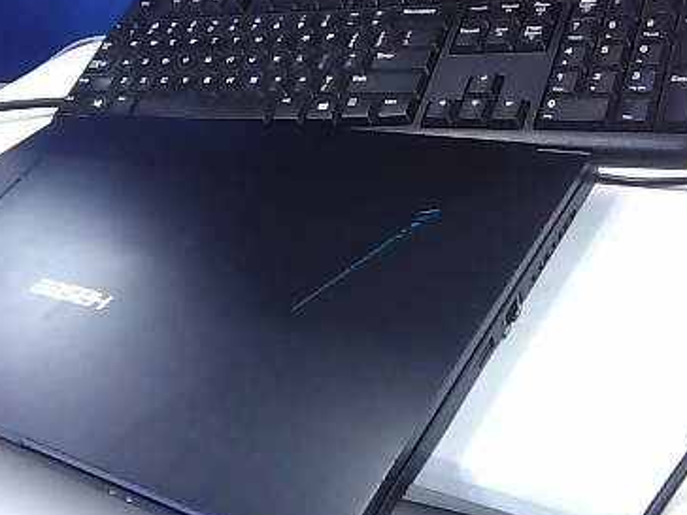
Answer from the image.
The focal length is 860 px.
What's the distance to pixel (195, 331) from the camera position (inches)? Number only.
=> 13.3
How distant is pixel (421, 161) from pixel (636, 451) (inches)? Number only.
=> 7.1
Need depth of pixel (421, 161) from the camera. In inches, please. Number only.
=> 16.4
